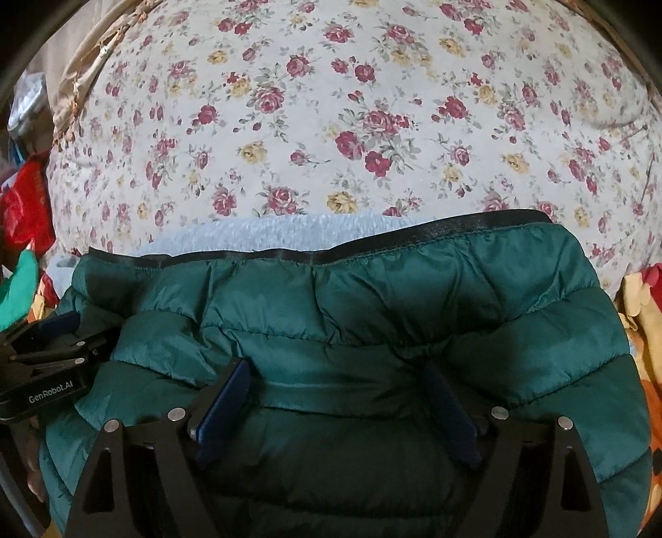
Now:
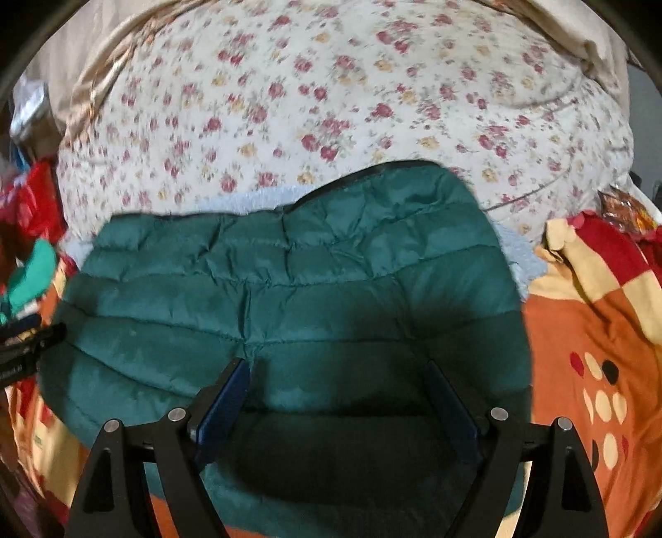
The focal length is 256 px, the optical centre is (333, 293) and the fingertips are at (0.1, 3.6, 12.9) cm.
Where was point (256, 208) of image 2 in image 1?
[262, 250]
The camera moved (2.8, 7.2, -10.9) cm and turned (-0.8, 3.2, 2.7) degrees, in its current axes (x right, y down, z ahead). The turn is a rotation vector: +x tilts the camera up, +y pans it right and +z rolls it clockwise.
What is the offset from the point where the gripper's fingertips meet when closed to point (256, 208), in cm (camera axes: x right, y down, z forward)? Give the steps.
Match in image 1: (262, 250)
Lens distortion: too large to triangulate
Depth by eye ≈ 29.3 cm
Right of the camera ≈ -9.5 cm
Down from the camera ≈ -10.5 cm
From the fingertips = (right, down, depth) − fingertips = (-9.5, -10.5, 29.3) − (0.1, 3.6, 12.9) = (-9.6, -14.1, 16.4) cm
Between the fingers? no
